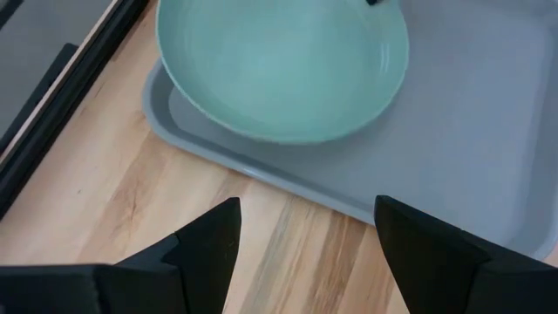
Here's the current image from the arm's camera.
camera range to pixel (x=458, y=75): 341 millimeters
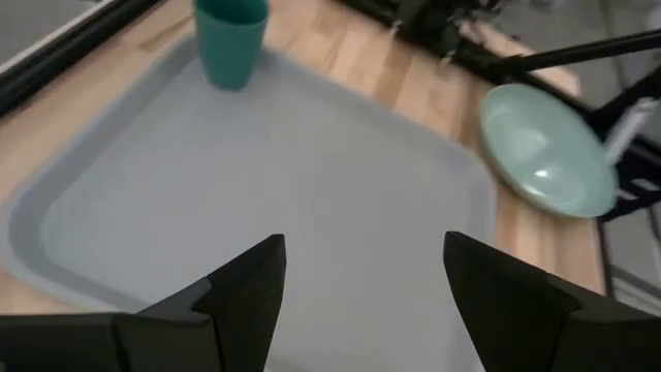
camera range to pixel (x=89, y=295): 260 millimeters
